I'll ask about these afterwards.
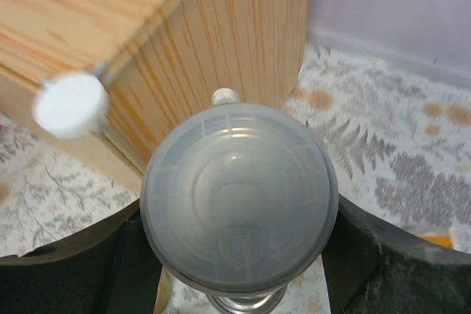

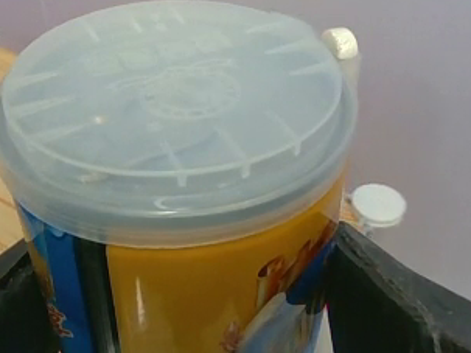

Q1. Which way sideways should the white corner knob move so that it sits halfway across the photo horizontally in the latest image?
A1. left

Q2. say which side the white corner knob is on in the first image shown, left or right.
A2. left

